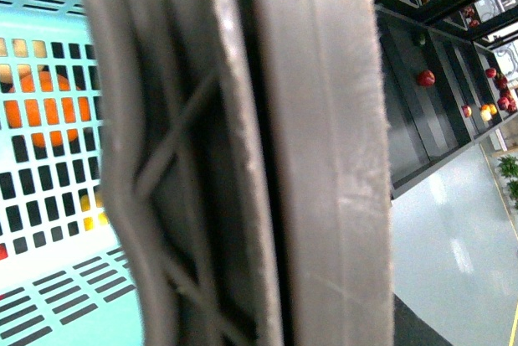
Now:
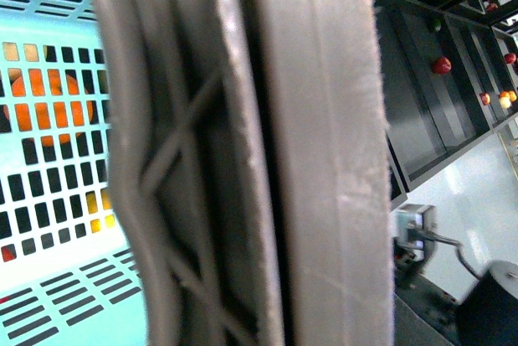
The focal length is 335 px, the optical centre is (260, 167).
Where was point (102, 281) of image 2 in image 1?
[96, 280]
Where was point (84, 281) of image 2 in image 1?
[77, 280]
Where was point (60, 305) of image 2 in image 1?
[53, 304]
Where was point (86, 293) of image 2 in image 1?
[80, 292]
